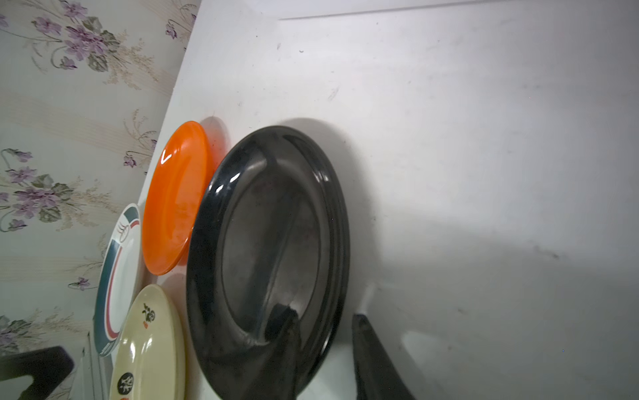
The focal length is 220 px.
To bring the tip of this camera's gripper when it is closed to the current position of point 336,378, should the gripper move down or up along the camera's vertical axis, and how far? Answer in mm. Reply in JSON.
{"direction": "down", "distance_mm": 29}

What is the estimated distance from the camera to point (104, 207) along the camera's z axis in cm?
39.8

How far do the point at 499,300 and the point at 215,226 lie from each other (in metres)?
0.17

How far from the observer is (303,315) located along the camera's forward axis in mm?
116

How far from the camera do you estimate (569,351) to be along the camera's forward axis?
0.211 feet

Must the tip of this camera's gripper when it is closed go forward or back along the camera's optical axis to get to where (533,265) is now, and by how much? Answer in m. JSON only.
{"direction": "back", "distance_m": 0.024}

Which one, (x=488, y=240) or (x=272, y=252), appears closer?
(x=488, y=240)

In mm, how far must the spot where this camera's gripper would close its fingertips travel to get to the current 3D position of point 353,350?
17

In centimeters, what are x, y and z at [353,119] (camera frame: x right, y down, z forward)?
(1.9, -4.2, 12.7)

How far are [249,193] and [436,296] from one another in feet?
0.42

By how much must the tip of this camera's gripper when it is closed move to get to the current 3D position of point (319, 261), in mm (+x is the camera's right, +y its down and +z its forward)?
(-1, -21, 17)

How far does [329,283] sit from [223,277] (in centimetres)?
9.9

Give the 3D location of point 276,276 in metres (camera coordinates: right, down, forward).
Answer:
(-0.026, 0.043, 0.133)

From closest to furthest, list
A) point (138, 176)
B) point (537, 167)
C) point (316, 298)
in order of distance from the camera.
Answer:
point (537, 167) → point (316, 298) → point (138, 176)

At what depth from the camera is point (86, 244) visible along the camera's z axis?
1.286 ft

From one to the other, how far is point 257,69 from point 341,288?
0.652ft

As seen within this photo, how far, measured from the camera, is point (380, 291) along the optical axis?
0.10m

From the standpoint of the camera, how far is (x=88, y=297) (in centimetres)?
41.1

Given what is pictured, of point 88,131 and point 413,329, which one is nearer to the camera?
point 413,329

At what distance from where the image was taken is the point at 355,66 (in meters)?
0.13

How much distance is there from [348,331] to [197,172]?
0.21 meters

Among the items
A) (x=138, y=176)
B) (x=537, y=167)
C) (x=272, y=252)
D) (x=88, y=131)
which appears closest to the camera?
(x=537, y=167)

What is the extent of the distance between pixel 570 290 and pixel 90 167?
0.56 m

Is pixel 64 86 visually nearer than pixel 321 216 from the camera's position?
No

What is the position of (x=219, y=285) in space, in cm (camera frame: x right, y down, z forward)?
(-7.5, 5.9, 16.4)

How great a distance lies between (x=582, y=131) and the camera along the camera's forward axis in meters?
0.07

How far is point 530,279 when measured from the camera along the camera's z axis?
0.234 feet
